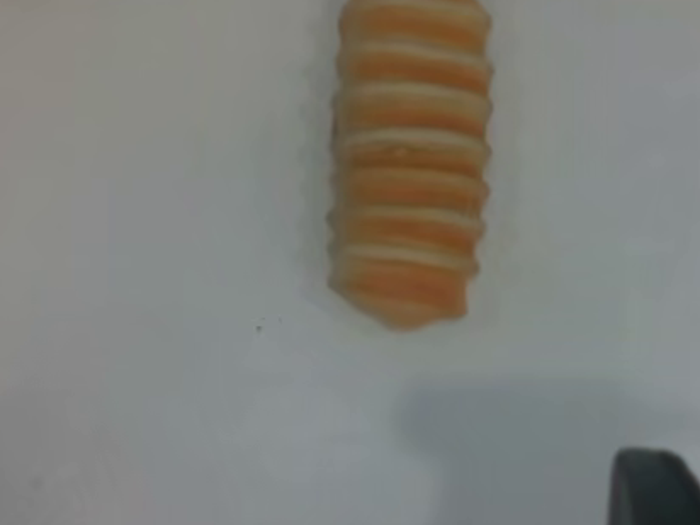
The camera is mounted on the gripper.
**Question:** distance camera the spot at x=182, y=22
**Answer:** 442 mm.

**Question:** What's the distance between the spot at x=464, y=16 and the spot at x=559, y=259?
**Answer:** 107 mm.

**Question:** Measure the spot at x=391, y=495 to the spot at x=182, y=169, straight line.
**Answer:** 159 mm.

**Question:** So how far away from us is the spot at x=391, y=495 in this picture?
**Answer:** 413 mm.

